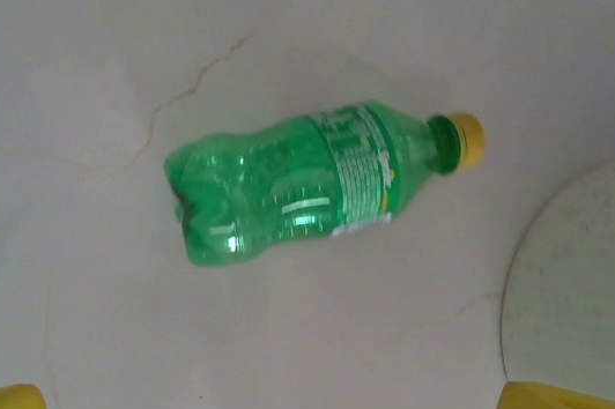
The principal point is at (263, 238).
Input: Along the camera's axes (x forward, y left, z up), how many centimeters is the green bottle from the gripper's fingertips in x, in y, and in z? Make each value positive if it lies on that axis's positive side of the fingertips.
Output: (10.4, -3.2, 6.4)
